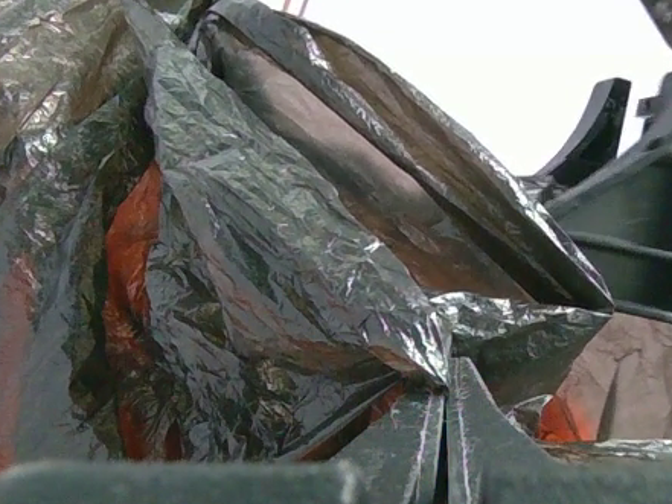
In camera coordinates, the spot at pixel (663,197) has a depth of 22.1 cm.
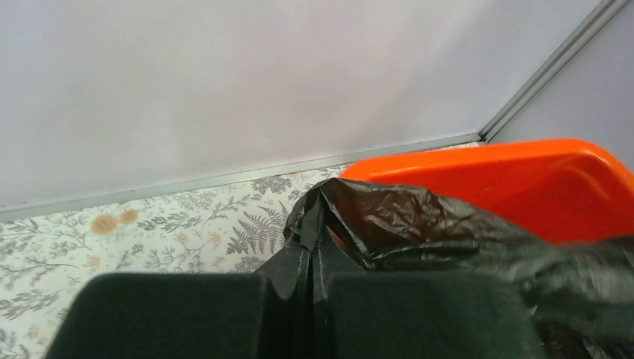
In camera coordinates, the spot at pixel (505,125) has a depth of 83.4 cm.
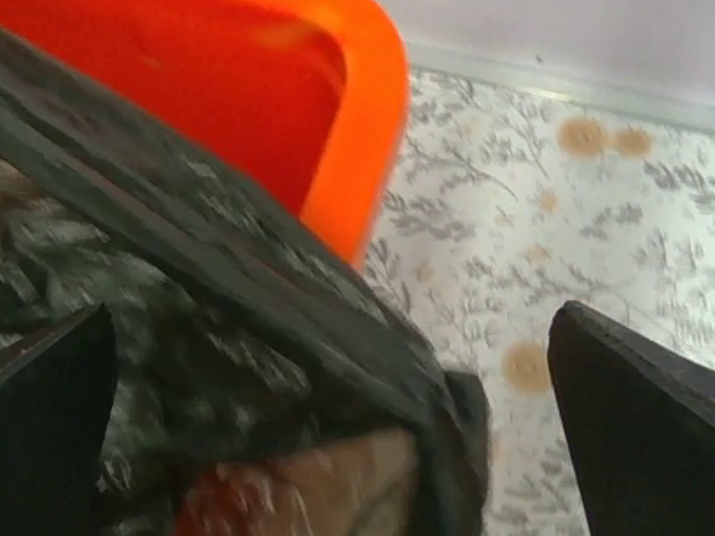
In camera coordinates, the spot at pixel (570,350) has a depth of 13.6 cm.
